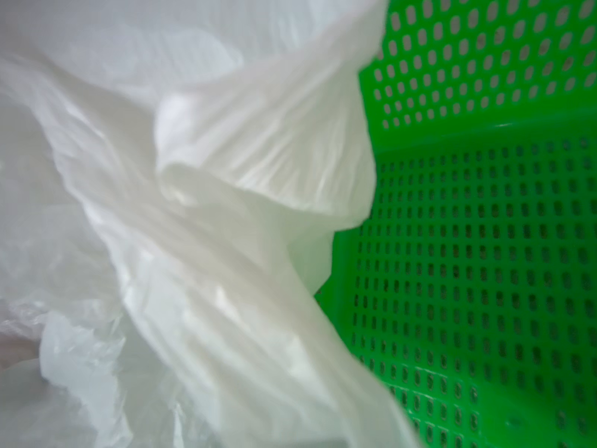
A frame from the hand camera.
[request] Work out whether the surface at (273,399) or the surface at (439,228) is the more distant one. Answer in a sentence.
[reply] I think the surface at (439,228).
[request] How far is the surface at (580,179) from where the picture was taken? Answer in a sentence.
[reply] It's roughly 13.3 cm from the lens.
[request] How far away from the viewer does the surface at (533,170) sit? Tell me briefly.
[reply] Approximately 14.5 cm.
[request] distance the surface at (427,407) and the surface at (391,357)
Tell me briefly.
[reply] Somewhere around 2.8 cm.
